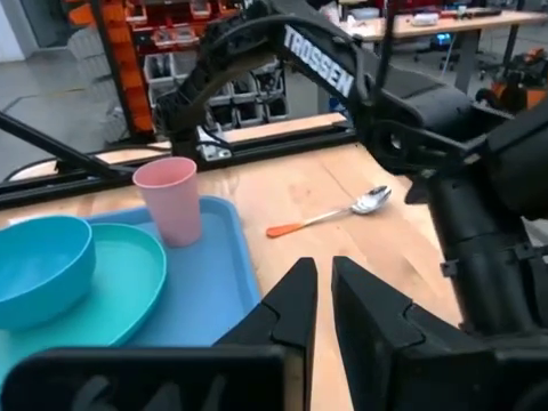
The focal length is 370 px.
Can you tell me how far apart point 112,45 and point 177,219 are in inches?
89.82

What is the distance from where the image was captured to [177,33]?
2177 mm

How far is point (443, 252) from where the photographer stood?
263mm

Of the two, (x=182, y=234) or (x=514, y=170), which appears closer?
(x=514, y=170)

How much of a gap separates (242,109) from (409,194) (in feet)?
7.048

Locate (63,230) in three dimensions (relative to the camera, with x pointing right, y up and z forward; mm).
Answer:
(-265, -31, 470)

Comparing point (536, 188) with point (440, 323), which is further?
point (536, 188)

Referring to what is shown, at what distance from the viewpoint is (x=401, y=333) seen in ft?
0.201

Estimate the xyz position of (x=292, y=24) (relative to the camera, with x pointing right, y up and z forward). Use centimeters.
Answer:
(1.8, 17.4, 35.4)

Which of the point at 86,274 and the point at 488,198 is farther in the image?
the point at 86,274

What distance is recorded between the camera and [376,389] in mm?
68

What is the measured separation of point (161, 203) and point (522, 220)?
1.292 ft

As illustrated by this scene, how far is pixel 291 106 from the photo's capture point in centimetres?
317.2

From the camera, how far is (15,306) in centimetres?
36.0

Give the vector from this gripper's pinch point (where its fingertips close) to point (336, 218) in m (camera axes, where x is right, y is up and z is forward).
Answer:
(0.081, -0.001, 0.448)

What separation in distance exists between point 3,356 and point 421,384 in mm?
473

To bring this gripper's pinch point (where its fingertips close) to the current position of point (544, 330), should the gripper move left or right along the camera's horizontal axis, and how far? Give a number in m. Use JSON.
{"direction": "right", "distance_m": 0.151}

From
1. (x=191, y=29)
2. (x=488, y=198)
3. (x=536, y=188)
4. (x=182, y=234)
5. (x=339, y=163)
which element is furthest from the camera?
(x=191, y=29)

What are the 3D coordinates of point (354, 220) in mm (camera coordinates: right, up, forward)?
(121, -23, 548)

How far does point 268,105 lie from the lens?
2.380 meters

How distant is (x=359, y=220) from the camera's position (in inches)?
21.54

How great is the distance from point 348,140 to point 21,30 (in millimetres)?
5600

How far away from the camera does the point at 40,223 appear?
0.467 metres

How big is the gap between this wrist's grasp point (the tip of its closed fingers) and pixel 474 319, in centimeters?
18.7

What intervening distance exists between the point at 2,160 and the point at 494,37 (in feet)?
17.075

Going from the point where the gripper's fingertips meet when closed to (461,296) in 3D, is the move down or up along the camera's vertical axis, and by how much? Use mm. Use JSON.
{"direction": "down", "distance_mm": 44}

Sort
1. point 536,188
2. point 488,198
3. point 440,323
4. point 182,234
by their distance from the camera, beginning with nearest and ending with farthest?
point 440,323 → point 536,188 → point 488,198 → point 182,234
